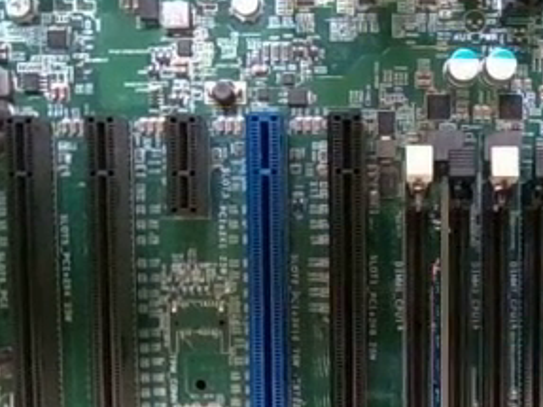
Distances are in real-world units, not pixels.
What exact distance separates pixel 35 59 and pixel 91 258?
0.179 ft

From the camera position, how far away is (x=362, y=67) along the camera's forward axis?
199mm

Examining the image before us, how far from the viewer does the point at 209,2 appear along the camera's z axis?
0.205m

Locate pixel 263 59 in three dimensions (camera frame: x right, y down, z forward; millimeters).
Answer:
(-1, -37, 202)

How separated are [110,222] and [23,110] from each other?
0.040m

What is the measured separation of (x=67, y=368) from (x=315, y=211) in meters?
0.078

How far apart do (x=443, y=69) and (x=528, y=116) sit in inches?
1.01

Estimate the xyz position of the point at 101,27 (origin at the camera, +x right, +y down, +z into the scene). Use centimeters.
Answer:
(-4.3, -4.5, 20.9)

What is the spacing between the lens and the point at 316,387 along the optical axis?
19.5 cm

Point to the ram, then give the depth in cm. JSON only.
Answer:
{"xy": [445, 362], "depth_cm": 18.6}

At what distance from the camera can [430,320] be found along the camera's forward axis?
0.622 feet

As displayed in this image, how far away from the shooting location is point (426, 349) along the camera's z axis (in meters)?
0.189

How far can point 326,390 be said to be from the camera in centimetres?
19.4

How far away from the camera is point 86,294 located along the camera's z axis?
0.671 feet

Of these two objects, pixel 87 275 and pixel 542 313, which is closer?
pixel 542 313

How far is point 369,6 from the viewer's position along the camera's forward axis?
0.200 metres

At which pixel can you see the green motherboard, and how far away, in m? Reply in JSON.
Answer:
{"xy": [233, 59], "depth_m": 0.204}
